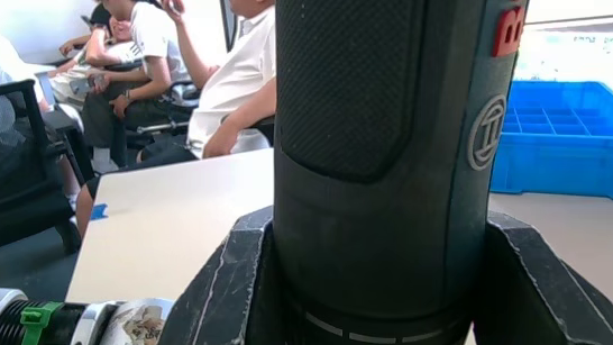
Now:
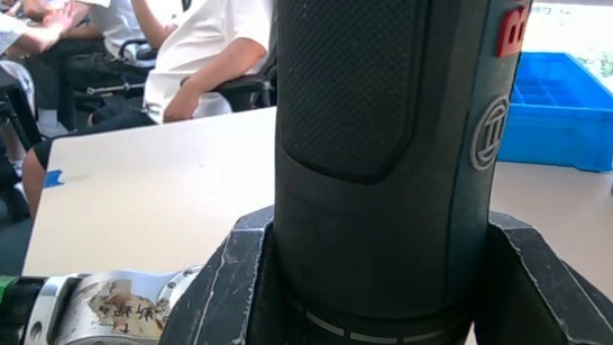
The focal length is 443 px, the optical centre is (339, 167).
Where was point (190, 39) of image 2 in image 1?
[231, 79]
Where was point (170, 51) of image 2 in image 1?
[212, 90]
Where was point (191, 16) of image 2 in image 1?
[232, 57]
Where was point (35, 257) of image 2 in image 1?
[78, 286]
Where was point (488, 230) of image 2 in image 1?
on the gripper
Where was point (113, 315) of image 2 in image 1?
[144, 337]
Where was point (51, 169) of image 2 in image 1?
[97, 203]
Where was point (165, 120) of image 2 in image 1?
[205, 156]
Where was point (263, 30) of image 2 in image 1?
hidden
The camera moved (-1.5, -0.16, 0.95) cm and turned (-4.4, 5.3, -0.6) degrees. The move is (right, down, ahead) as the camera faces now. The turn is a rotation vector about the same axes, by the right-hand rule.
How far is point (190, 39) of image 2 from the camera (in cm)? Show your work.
In image 1: (231, 79)
Lens distortion: small
Without the rotation = (231, 79) rotated by (4.4, -5.3, 0.6) degrees = (185, 39)
Disparity in x = 185 - 190 = -5 px, too small to triangulate
Depth by eye ≈ 129.6 cm
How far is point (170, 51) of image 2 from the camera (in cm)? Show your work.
In image 1: (212, 90)
Lens distortion: small
Without the rotation = (212, 90) rotated by (4.4, -5.3, 0.6) degrees = (165, 50)
Disparity in x = 165 - 170 = -5 px, too small to triangulate
Depth by eye ≈ 130.3 cm
